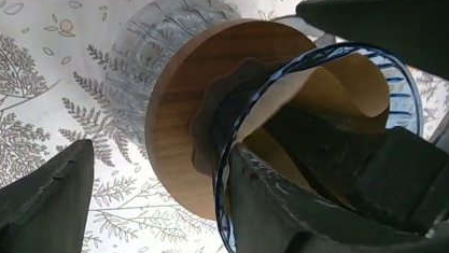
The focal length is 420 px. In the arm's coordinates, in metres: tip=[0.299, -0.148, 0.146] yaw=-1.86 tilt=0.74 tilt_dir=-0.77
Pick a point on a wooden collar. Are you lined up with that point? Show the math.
Wooden collar: pixel (188, 115)
Spot straight below the gripper: (76, 80)
Offset right in the picture: about 0.027 m
Offset up in the picture: about 0.003 m
Picture right, in the arm's axes = (cos(yaw), sin(yaw)) = (cos(-1.86), sin(-1.86)) = (-0.285, -0.958)
Picture up, in the arm's axes = (-sin(yaw), cos(yaw)) = (0.958, -0.285)
Move = offset right * picture right + offset up * picture up = 0.027 * (-0.285, -0.958) + 0.003 * (0.958, -0.285) = (-0.005, -0.027) m
Target = tip + move = (0.299, -0.148) + (-0.005, -0.027) = (0.294, -0.175) m
Distance to move = sqrt((-0.005)^2 + (-0.027)^2) = 0.027 m
Lined up (within 0.02 m)? 0.027 >= 0.02, so no
